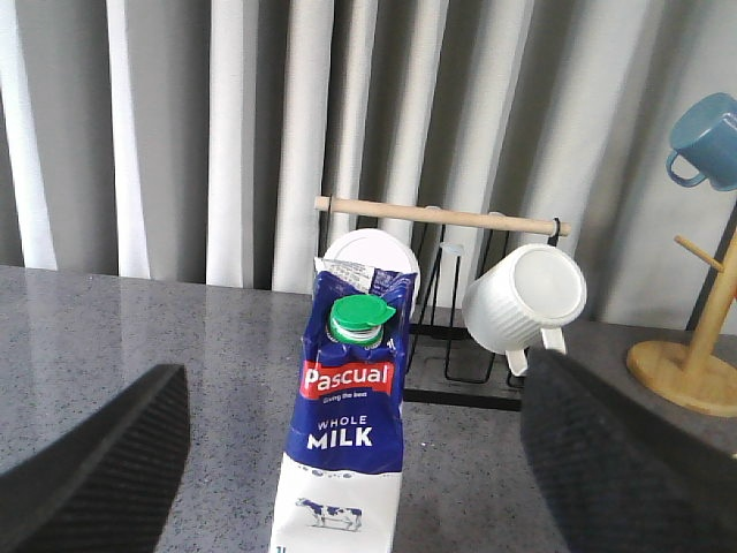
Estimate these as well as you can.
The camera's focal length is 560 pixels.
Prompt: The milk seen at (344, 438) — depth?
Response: I'd estimate 0.306 metres.

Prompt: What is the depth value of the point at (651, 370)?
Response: The depth is 0.636 metres.

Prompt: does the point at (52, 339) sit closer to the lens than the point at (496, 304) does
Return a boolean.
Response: False

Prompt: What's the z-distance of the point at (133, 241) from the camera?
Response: Somewhere near 0.687 metres.

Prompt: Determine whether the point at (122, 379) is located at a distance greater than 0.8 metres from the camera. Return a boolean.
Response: False

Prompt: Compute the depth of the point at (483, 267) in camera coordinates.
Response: Approximately 0.611 metres.

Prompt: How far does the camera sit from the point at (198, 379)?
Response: 0.540 metres from the camera.

